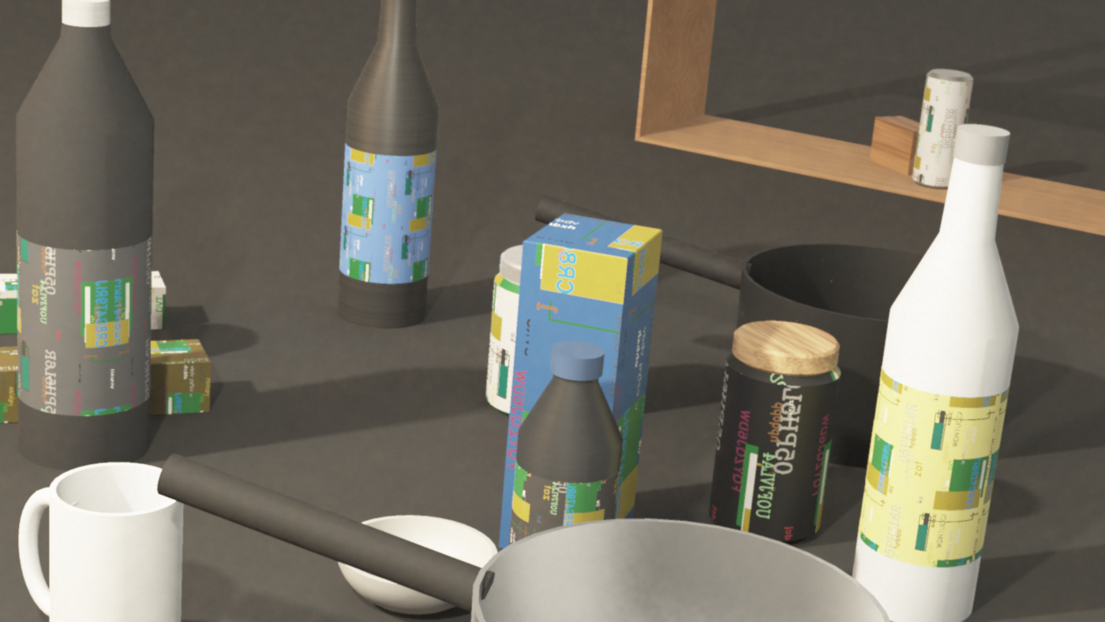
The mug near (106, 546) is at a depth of 1.0 m.
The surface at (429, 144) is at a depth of 1.6 m.
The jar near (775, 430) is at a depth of 1.2 m.
